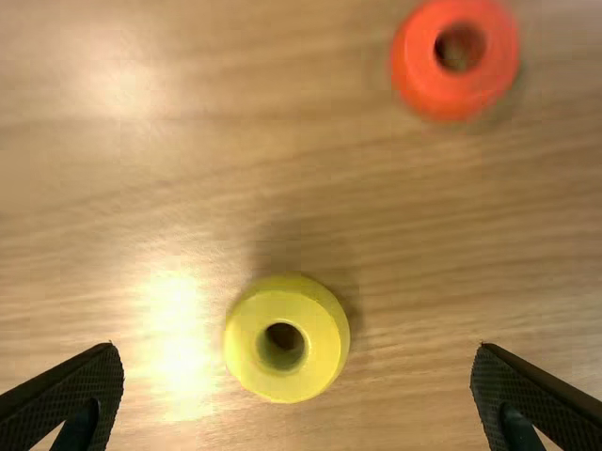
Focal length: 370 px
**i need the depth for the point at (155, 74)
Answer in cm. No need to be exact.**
roughly 15 centimeters

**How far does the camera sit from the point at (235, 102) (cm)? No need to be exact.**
roughly 15 centimeters

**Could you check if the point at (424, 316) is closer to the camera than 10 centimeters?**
no

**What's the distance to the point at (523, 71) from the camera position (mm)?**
roughly 141 millimeters

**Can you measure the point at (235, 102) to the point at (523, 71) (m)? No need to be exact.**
roughly 0.11 meters

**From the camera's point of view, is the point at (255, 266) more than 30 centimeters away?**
no

